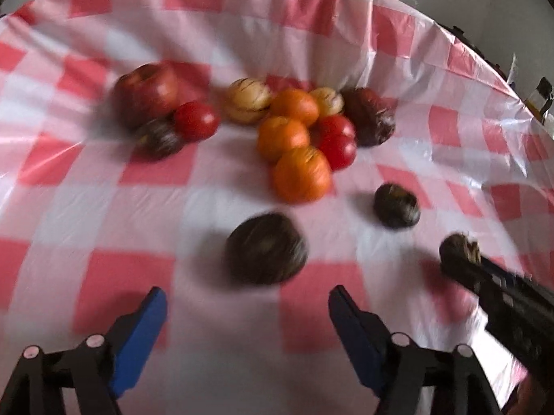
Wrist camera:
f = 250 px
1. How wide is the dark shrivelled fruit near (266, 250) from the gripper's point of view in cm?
4.1
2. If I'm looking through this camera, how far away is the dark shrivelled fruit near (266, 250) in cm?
12.0
